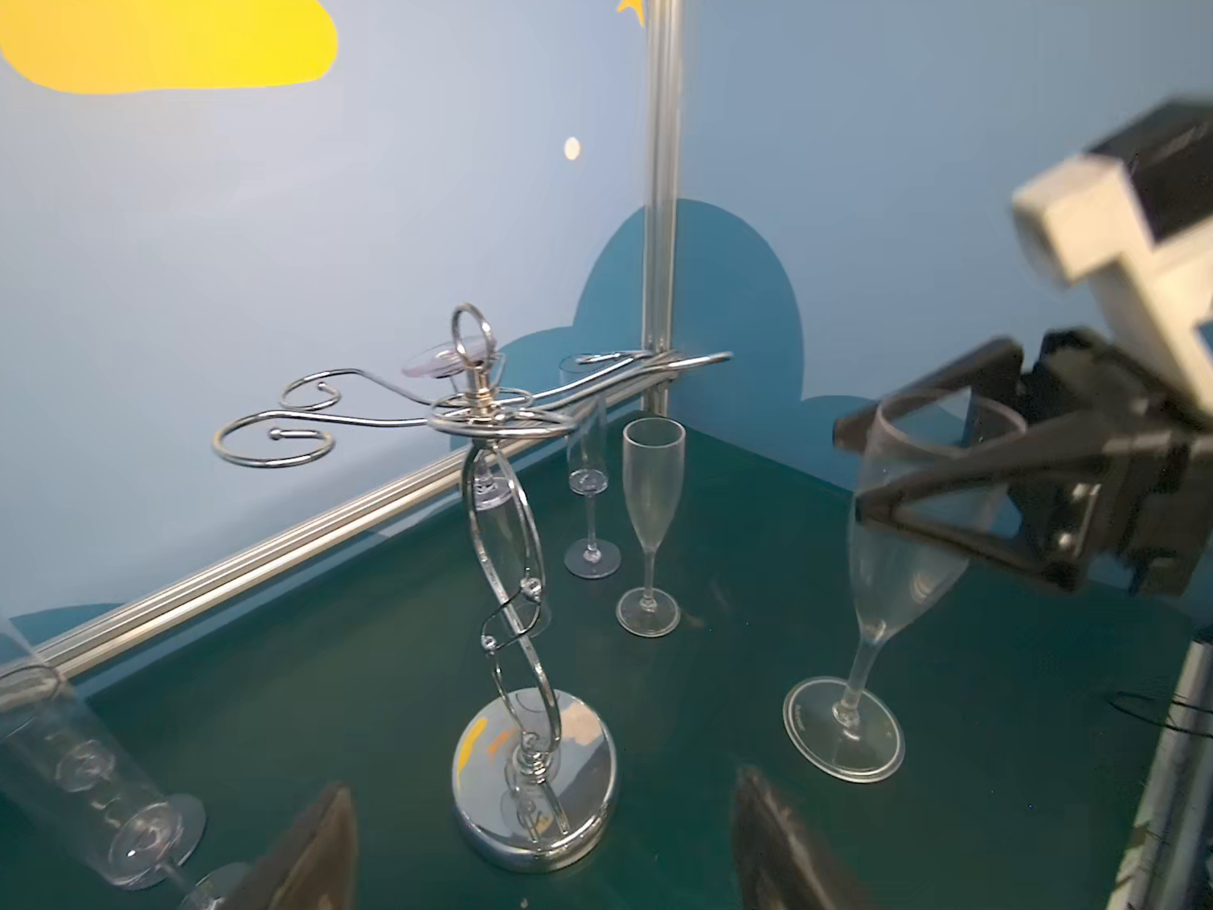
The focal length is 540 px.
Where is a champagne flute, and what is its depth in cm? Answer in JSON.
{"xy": [648, 612], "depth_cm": 58.5}
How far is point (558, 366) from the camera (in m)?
0.842
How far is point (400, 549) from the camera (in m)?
0.709
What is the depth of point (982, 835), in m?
0.394
